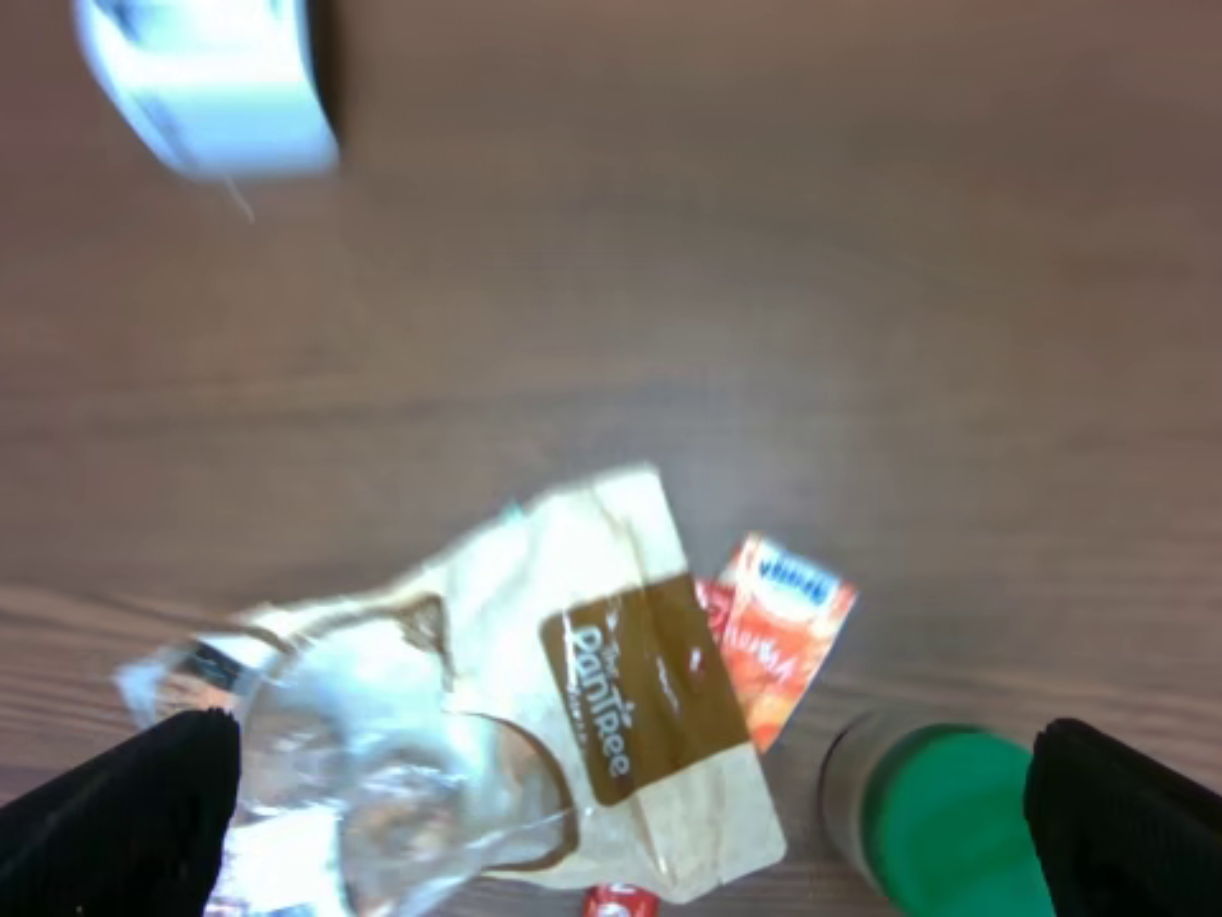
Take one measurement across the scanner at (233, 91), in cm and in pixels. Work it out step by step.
Actual span ≈ 10.3 cm
Edge pixels: (105, 91), (342, 91)
Apparent span = 342 - 105 = 237 px
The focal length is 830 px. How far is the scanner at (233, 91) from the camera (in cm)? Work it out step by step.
Distance from the camera = focal length · actual span / apparent span = 830 · 10.3 / 237 = 36.1 cm
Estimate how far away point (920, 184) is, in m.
0.40
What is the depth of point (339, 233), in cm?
39.4
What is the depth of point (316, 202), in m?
0.40
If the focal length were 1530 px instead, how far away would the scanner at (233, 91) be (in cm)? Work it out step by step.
Distance from the camera = focal length · actual span / apparent span = 1530 · 10.3 / 237 = 66.5 cm
